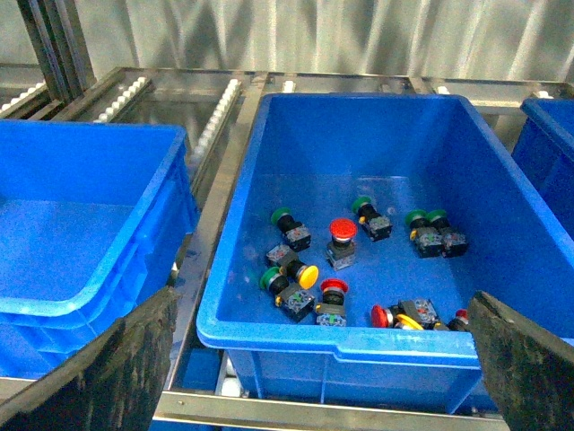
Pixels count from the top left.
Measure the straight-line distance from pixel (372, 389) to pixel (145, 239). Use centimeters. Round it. 29
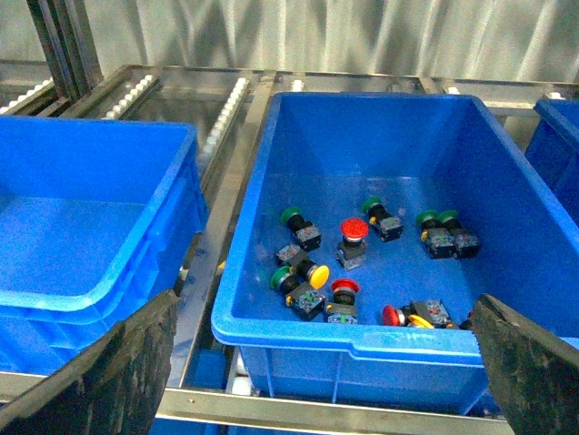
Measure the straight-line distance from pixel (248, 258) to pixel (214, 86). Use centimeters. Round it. 83
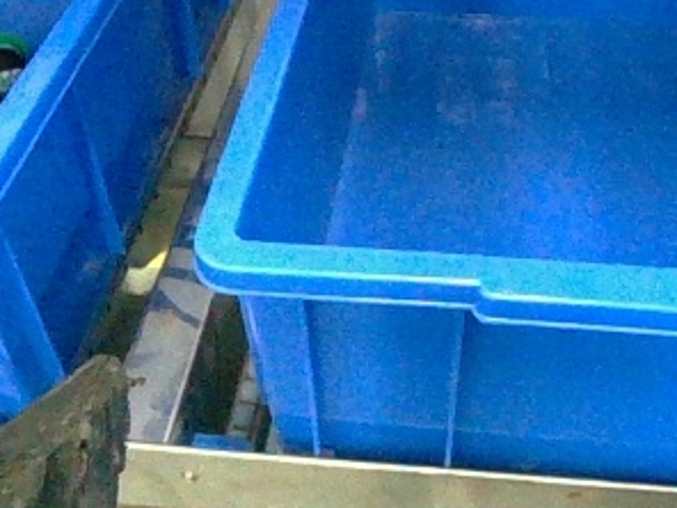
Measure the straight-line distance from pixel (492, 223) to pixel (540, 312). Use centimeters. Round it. 28
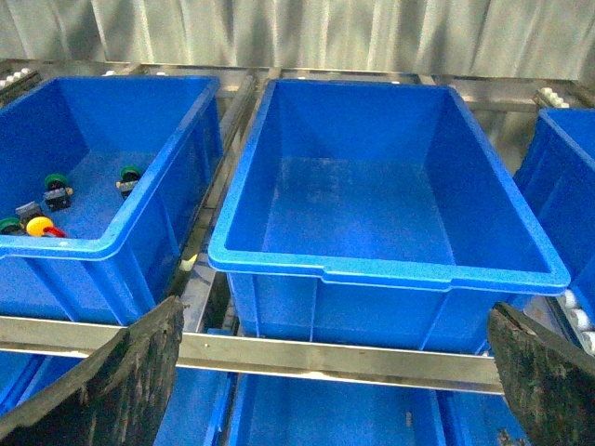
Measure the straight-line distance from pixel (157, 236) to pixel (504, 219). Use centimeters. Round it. 43
